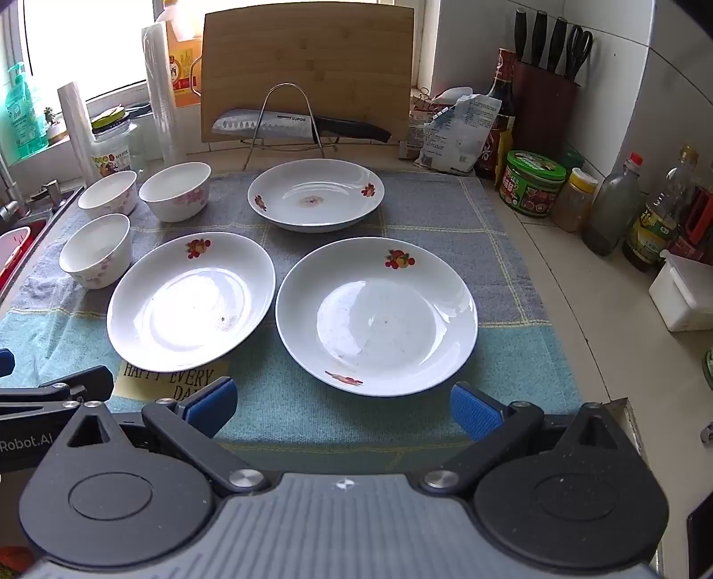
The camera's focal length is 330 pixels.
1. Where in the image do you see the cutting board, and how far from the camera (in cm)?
(308, 67), 43.0 centimeters
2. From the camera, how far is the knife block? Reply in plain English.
Approximately 40.7 centimeters.
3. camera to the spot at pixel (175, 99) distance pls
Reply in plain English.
Close to 45.5 centimeters.
